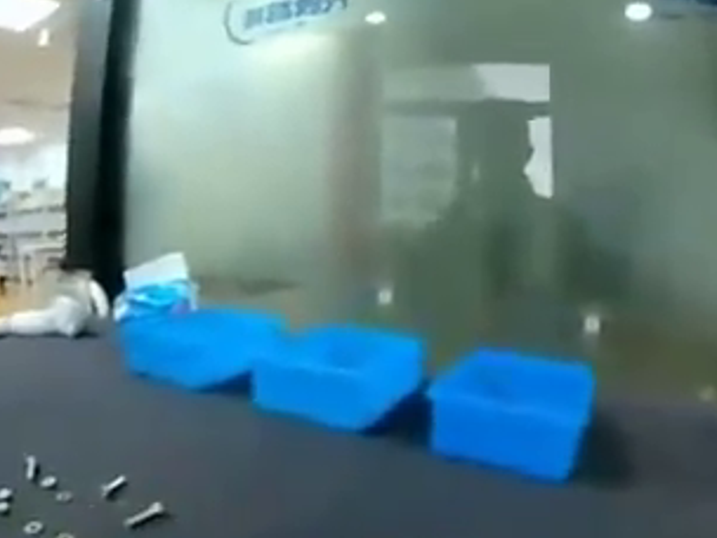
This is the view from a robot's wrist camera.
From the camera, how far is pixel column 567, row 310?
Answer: 58.4 centimeters
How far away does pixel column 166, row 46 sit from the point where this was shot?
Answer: 85.7 centimeters
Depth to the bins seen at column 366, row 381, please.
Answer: 38.0 centimeters
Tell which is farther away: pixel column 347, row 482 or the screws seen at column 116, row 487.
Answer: pixel column 347, row 482
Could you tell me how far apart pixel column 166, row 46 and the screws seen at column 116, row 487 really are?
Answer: 86.0 centimeters
